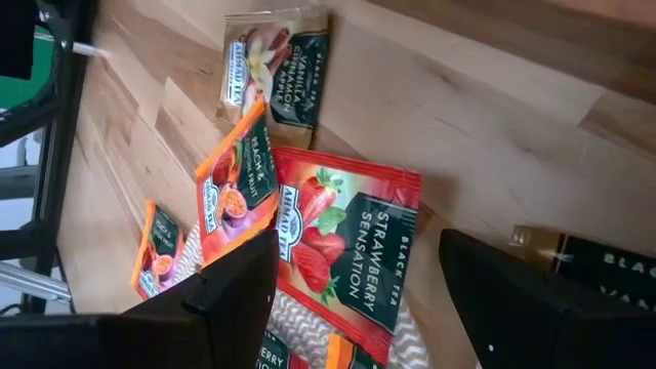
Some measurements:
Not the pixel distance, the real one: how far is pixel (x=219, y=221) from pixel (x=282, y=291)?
It comes to 5.1 cm.
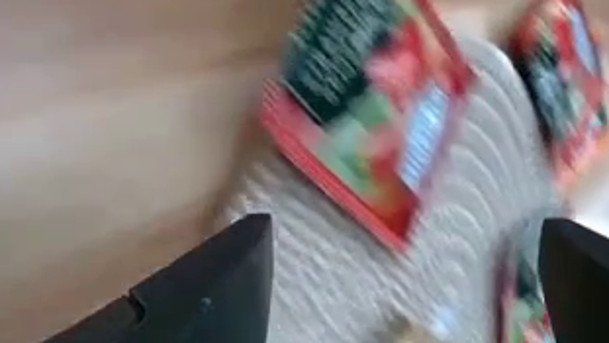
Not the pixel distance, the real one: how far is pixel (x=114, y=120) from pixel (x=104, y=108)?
It comes to 0.3 cm.
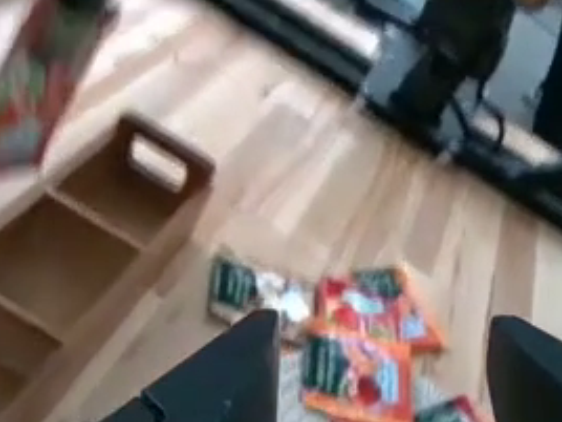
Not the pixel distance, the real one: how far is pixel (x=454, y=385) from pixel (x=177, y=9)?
It comes to 45.7 cm.
